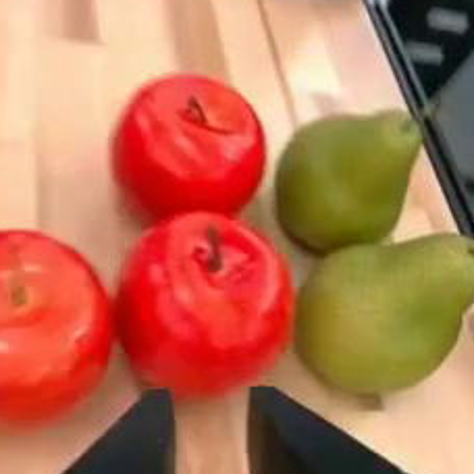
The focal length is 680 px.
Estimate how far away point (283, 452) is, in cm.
8.4
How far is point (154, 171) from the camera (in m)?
0.322
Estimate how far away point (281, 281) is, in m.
0.286
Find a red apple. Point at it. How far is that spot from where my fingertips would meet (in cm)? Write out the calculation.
Where the fingertips would meet: pixel (209, 420), depth ≈ 11.0 cm
Red apple: pixel (190, 138), depth ≈ 31.9 cm
Ahead = object depth − fingertip depth = 31.9 − 11.0 = 20.9 cm
Right of the fingertips ≈ 1.0 cm
Down from the fingertips ≈ -9.7 cm
Total distance = √(ahead² + right² + down²) = √(20.9² + 1.0² + (-9.7)²) = 23.1 cm
